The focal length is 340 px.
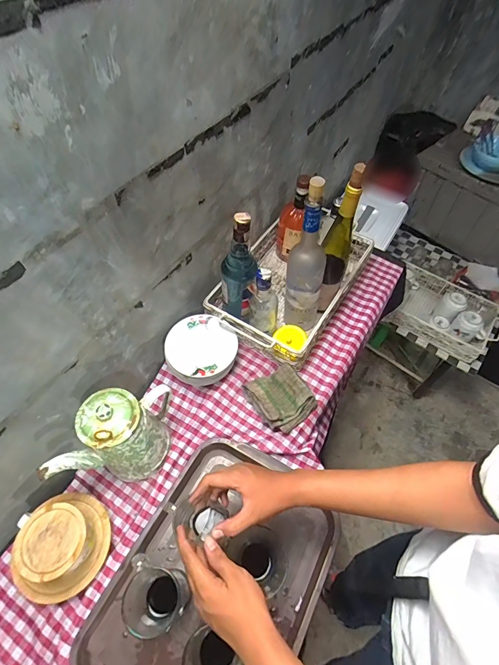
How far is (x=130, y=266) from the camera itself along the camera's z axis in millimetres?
553

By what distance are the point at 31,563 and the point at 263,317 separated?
0.607 meters

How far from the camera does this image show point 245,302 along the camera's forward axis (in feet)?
2.443

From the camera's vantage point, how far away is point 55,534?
523mm

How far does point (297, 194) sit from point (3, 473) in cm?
78.6

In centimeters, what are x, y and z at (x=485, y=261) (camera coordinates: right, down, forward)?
(101.1, -30.6, 146.2)

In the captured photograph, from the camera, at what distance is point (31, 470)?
576mm

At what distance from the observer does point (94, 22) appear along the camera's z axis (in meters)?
0.340

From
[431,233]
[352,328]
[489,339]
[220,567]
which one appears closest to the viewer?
[220,567]

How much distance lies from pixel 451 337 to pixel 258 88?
1.012m

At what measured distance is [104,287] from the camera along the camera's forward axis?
0.523 meters

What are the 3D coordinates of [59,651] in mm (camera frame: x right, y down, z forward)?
(-291, 490, 522)

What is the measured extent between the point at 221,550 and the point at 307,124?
3.142 feet

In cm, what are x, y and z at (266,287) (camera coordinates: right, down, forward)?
(3.2, -8.7, 65.2)

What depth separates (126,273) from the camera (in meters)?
0.551

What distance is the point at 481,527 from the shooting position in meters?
0.389

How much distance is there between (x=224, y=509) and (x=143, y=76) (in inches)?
22.60

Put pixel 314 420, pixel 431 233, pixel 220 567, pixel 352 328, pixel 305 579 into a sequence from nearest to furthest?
pixel 220 567, pixel 305 579, pixel 314 420, pixel 352 328, pixel 431 233

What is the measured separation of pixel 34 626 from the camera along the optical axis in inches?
21.48

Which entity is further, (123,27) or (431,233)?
(431,233)

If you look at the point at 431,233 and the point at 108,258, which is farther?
the point at 431,233

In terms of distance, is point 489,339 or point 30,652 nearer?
point 30,652
